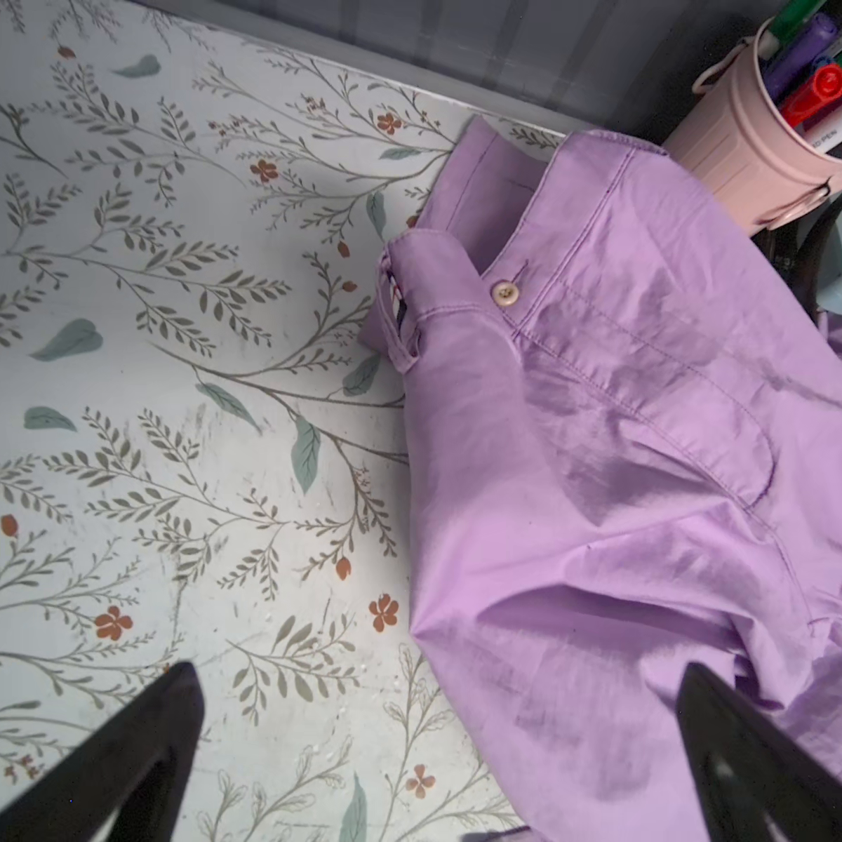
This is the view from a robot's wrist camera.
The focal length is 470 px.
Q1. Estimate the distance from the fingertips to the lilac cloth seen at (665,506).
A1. The gap between the jaw tips and the lilac cloth seen at (665,506) is about 6.1 in.

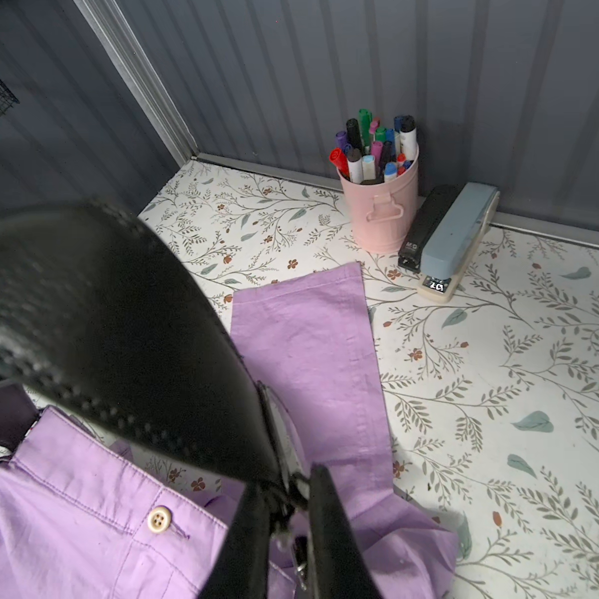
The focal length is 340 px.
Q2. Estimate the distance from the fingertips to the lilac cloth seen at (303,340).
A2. The gap between the jaw tips and the lilac cloth seen at (303,340) is about 13.0 in.

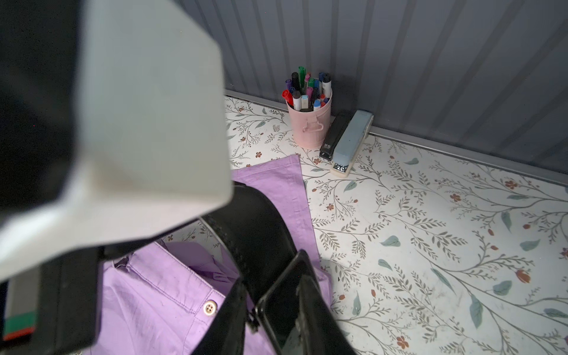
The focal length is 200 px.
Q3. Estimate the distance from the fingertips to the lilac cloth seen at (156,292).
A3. The gap between the jaw tips and the lilac cloth seen at (156,292) is about 8.8 in.

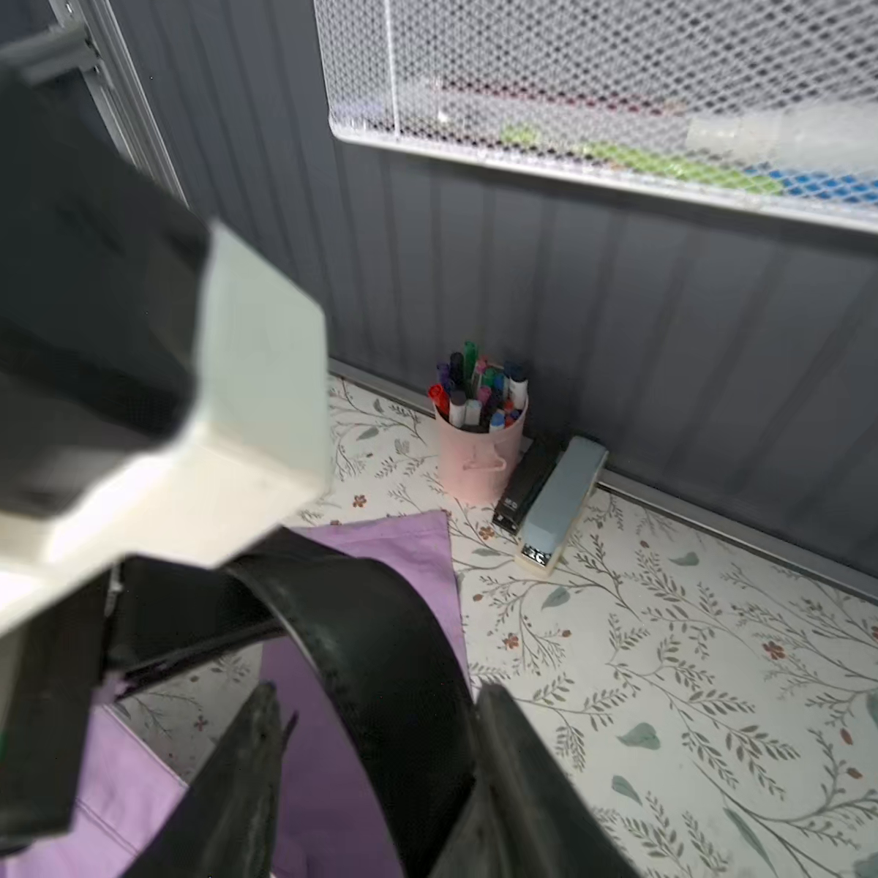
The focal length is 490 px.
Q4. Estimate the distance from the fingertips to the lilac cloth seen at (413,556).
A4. The gap between the jaw tips and the lilac cloth seen at (413,556) is about 17.0 in.

